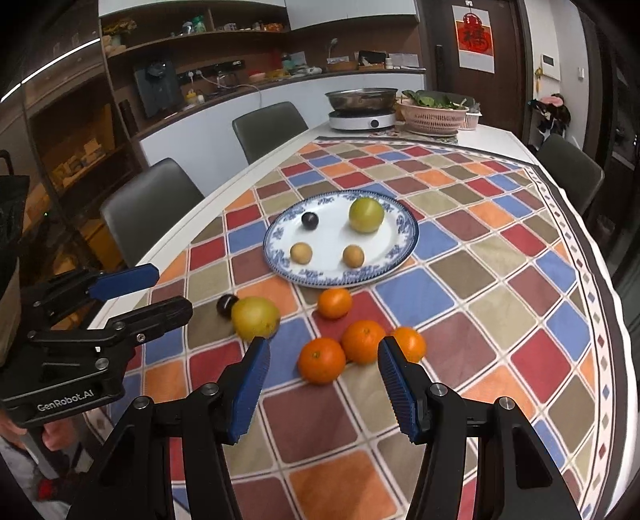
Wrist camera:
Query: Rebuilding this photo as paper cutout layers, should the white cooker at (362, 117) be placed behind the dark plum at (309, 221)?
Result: Yes.
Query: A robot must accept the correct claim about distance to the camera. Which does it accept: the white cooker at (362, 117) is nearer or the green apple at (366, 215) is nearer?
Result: The green apple is nearer.
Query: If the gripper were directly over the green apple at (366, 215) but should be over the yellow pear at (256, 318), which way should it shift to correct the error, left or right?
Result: Left.
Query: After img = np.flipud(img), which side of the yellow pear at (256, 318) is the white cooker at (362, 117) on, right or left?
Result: Right.
